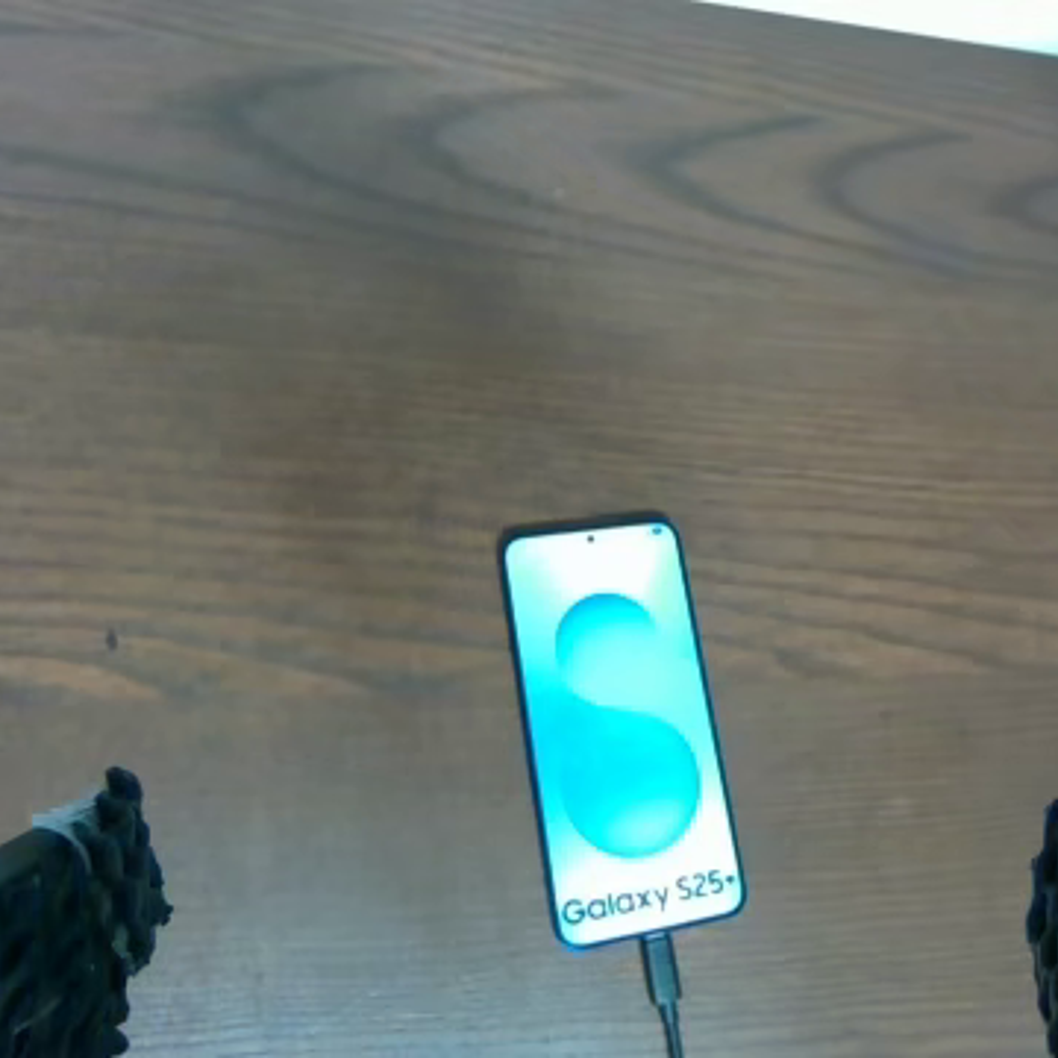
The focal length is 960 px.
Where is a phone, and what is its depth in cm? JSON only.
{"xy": [639, 839], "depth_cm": 36.0}
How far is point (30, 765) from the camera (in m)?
0.327
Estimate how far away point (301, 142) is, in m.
0.417
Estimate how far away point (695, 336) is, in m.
0.436
